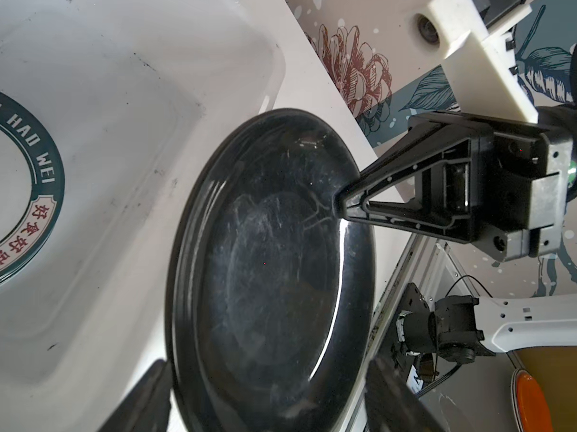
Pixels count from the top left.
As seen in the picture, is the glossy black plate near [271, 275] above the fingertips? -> yes
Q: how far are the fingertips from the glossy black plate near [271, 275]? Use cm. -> roughly 6.3 cm
